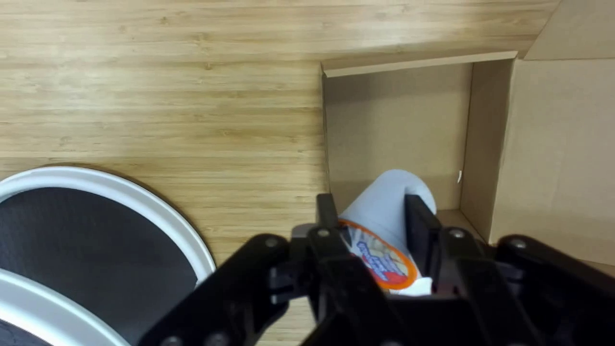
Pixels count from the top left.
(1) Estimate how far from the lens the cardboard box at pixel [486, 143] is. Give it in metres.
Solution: About 0.323 m from the camera.
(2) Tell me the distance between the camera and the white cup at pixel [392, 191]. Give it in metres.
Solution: Approximately 0.177 m.
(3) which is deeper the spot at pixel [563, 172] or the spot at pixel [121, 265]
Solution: I think the spot at pixel [121, 265].
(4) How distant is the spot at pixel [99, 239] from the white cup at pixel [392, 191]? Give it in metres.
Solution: Roughly 0.359 m in a straight line.
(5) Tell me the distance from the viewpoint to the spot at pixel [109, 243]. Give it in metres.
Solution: Its depth is about 0.399 m.
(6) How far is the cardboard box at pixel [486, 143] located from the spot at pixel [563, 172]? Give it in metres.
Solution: 0.064 m
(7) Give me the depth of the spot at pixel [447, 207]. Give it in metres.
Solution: About 0.394 m.
